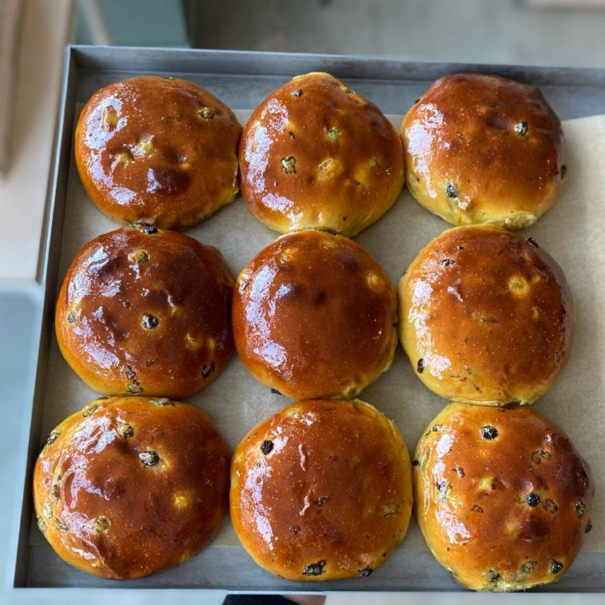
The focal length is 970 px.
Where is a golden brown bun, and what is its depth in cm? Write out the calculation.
Location: (131, 485)
Edge pixels: (38, 522), (227, 450)
Size in pixels = sqrt((227 - 38)^2 + (522 - 450)^2) = 202 px
Physical size ≈ 11.3 cm
Distance = focal length * physical size / size in pixels = 970 * 11.3 / 202 = 54.3 cm
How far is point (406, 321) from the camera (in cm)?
58.8
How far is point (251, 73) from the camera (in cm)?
66.5
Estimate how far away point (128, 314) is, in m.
0.56
